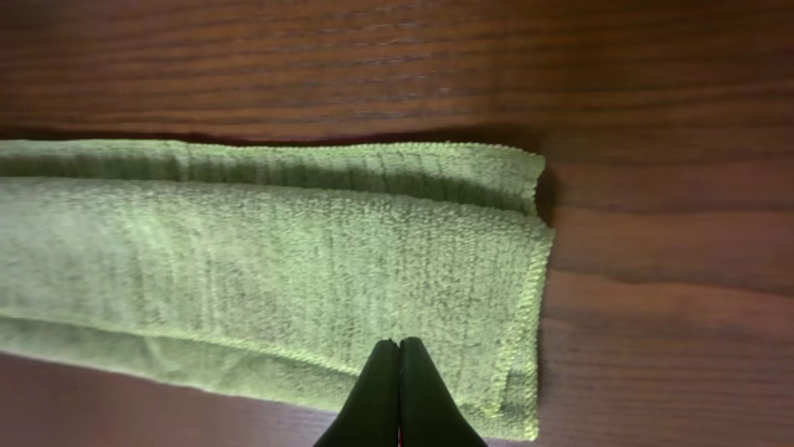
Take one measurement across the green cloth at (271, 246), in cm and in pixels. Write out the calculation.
True span ≈ 11.2 cm
Opposite edges: (259, 397), (279, 148)
Span in pixels = √((279 − 259)² + (397 − 148)²) = 250 px
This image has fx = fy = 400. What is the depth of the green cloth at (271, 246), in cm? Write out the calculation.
Depth = focal length × true span ÷ span in pixels = 400 × 11.2 ÷ 250 = 17.9 cm
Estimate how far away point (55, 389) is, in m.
0.240
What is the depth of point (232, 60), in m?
0.165
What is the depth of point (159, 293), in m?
0.187
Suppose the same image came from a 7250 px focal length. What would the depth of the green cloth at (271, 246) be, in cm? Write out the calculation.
Depth = focal length × true span ÷ span in pixels = 7250 × 11.2 ÷ 250 = 324.8 cm
